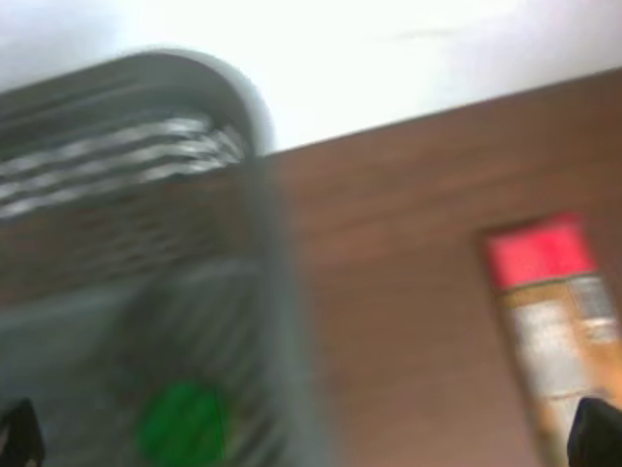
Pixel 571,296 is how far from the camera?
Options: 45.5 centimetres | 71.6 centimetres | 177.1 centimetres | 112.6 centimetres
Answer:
45.5 centimetres
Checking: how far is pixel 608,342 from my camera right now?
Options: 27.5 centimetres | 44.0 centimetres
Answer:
44.0 centimetres
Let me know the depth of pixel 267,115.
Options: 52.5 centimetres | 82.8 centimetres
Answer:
52.5 centimetres
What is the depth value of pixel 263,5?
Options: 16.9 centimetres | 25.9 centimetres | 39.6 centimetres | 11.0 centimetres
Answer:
39.6 centimetres
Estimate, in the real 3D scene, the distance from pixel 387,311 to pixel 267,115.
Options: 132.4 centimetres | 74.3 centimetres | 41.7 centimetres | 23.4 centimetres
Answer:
23.4 centimetres
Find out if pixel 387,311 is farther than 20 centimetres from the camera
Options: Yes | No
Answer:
Yes
